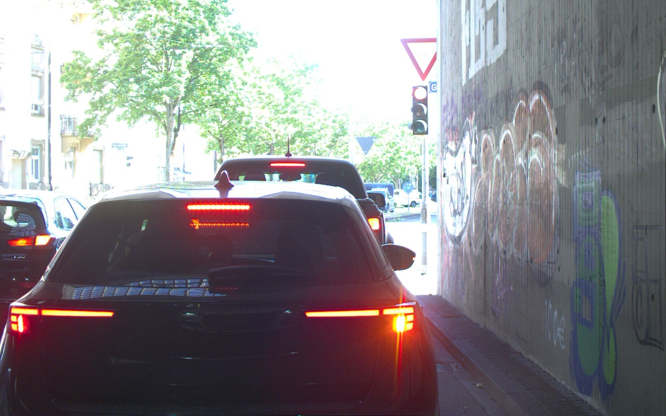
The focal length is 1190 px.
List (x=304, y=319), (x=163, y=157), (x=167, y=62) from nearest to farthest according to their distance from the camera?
(x=304, y=319) → (x=167, y=62) → (x=163, y=157)

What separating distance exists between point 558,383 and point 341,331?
4.55 metres

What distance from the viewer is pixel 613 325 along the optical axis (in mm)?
7321

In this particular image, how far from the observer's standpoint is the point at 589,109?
7.93 m

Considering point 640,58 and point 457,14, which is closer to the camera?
point 640,58

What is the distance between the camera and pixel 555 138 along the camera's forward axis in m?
8.98

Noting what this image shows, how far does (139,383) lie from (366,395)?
2.75 feet

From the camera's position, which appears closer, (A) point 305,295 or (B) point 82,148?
(A) point 305,295

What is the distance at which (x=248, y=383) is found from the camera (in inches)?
169

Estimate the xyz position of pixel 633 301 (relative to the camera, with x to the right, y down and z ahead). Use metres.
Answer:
(1.75, 0.56, 6.88)

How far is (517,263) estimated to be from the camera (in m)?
10.7

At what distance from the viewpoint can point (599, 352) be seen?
765cm

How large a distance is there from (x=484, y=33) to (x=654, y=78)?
20.6 feet

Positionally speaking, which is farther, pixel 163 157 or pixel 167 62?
pixel 163 157

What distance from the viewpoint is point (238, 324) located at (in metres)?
4.24

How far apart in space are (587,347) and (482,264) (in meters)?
4.70

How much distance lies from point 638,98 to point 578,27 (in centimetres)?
159

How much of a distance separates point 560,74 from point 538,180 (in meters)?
1.18

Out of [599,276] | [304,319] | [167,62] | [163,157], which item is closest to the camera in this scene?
[304,319]

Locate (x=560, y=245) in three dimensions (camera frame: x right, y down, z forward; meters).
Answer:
(1.71, 0.31, 8.86)

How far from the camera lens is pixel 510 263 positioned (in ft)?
36.3

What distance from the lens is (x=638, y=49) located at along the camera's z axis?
22.1 ft

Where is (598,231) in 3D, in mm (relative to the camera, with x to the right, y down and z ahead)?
(1716, 174, 7618)
